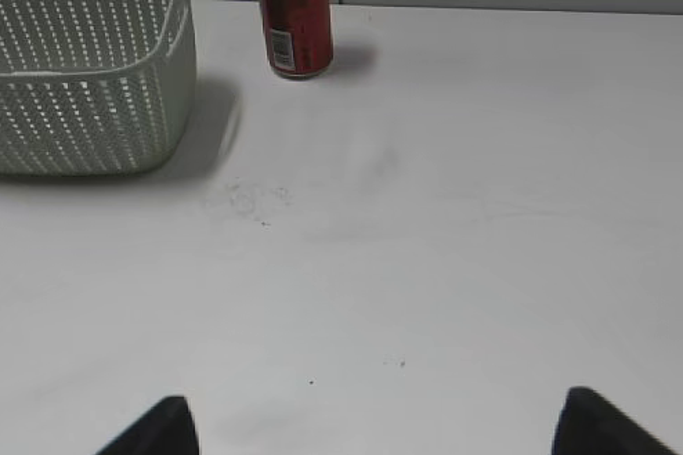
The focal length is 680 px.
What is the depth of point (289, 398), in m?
0.37
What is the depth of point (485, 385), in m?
0.37
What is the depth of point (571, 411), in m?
0.11
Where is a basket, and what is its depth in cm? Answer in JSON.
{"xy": [58, 86], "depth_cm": 40.6}
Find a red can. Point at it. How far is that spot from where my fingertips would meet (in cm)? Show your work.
Where the fingertips would meet: pixel (379, 449), depth ≈ 12.1 cm
Red can: pixel (295, 24), depth ≈ 52.3 cm
Forward = object depth − fingertip depth = 52.3 − 12.1 = 40.2 cm
Right of the fingertips ≈ -6.8 cm
Down from the fingertips ≈ -24.2 cm
Distance = √(forward² + right² + down²) = √(40.2² + (-6.8)² + (-24.2)²) = 47.4 cm
